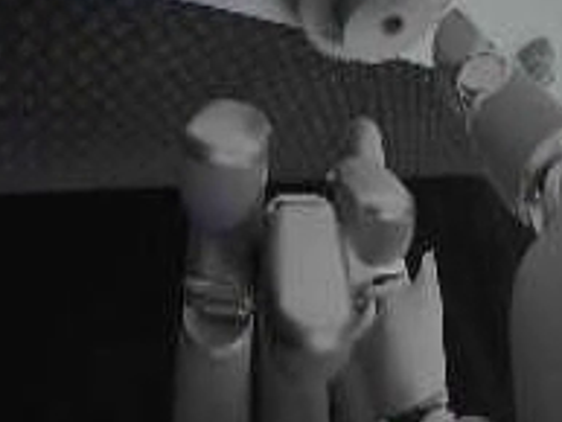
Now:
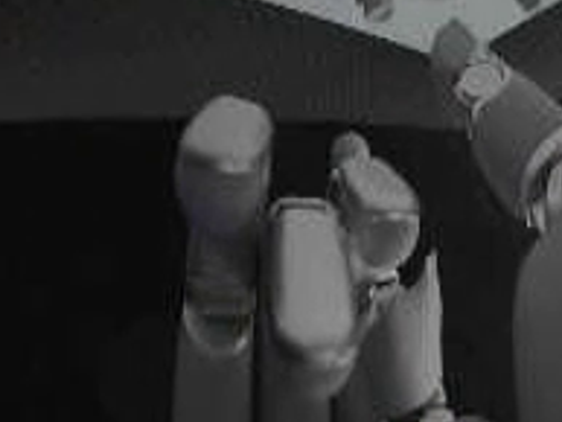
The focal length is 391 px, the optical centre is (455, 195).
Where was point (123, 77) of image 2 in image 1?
[309, 146]
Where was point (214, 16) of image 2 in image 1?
[404, 91]
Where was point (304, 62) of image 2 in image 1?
[454, 127]
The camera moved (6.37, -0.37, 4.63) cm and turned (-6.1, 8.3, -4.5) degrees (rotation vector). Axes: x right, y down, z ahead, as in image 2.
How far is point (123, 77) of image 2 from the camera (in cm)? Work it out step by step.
Same point in image 1: (309, 146)
Lens distortion: too large to triangulate
Depth ≈ 16.6 cm
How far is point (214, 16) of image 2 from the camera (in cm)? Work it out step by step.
Same point in image 1: (404, 91)
Lens distortion: too large to triangulate
Depth ≈ 16.5 cm
